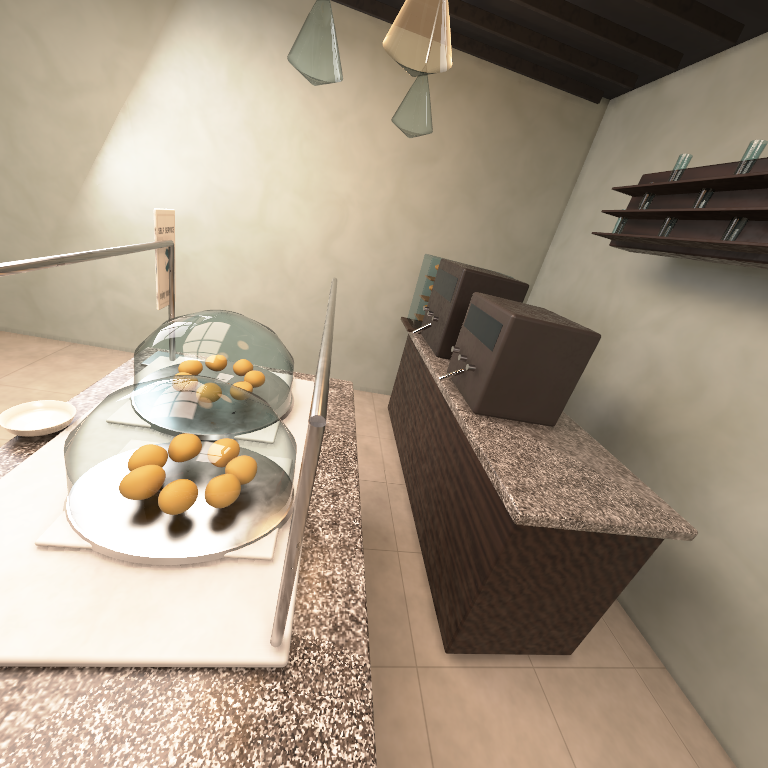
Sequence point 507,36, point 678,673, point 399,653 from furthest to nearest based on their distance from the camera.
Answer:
point 507,36
point 678,673
point 399,653

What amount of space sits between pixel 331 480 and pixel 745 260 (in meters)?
1.904

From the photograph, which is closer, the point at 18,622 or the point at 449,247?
the point at 18,622

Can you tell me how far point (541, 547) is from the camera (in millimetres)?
1356

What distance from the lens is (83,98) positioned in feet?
8.534

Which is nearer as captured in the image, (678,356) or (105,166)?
(678,356)

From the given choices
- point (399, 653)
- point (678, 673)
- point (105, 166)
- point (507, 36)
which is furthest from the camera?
point (105, 166)

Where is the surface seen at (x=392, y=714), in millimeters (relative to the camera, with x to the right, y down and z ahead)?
(34, 1328, 1381)

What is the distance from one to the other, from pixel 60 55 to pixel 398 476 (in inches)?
156.33

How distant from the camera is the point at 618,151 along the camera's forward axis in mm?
2774

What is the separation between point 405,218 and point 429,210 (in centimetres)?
23.4

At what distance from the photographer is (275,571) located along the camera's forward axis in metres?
0.853

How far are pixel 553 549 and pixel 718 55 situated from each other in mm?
3099

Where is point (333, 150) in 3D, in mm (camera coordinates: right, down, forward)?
(-428, -1979, 2913)

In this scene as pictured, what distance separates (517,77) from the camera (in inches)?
111.40

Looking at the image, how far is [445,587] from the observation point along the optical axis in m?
1.734

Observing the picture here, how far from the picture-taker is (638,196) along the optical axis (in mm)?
1968

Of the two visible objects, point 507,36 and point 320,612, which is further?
point 507,36

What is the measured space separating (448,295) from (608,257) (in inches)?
53.56

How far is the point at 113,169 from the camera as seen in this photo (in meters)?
2.809

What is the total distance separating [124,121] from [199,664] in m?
3.688

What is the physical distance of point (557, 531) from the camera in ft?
4.345

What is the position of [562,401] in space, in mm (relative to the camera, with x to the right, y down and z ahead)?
(948, 93, 1825)
